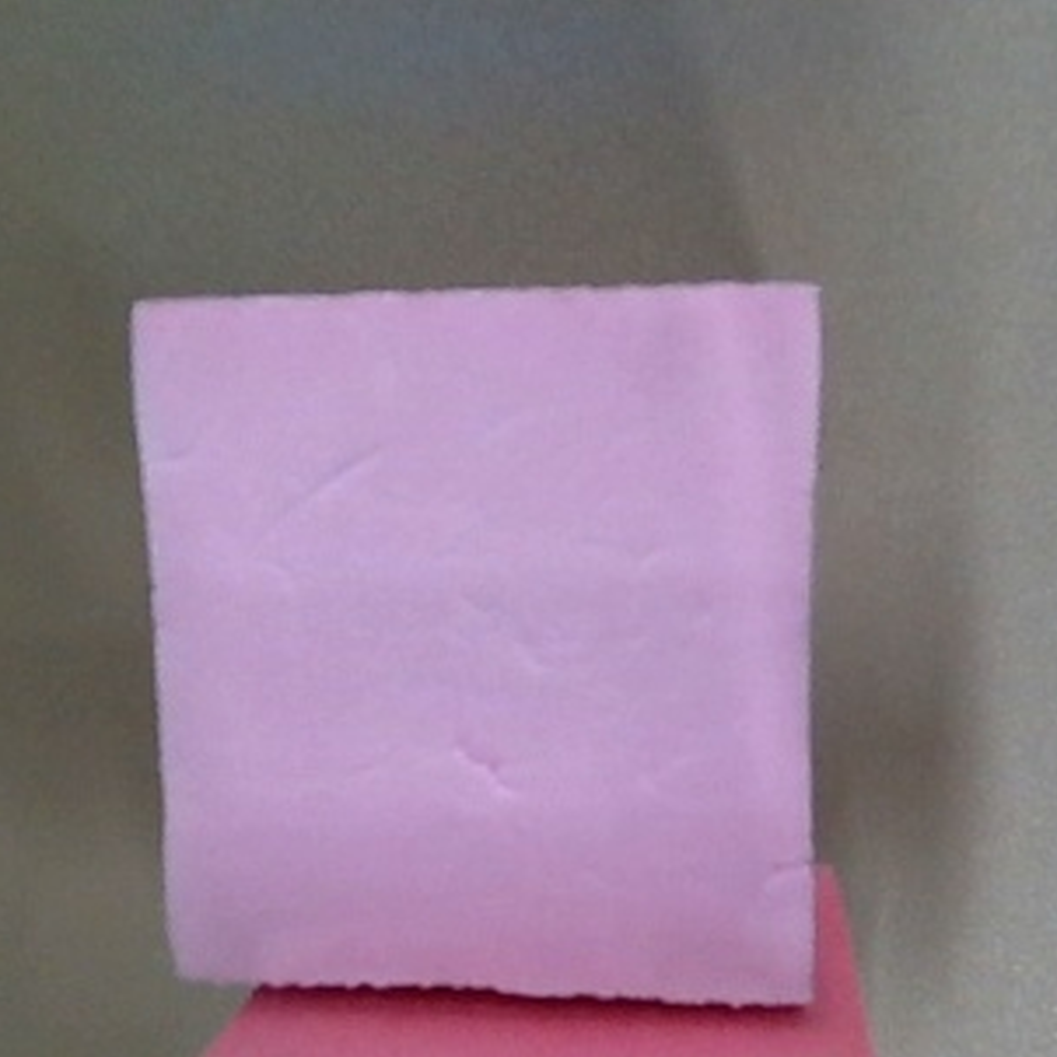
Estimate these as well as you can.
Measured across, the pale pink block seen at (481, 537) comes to 6 centimeters.
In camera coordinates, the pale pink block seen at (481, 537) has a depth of 12 centimeters.
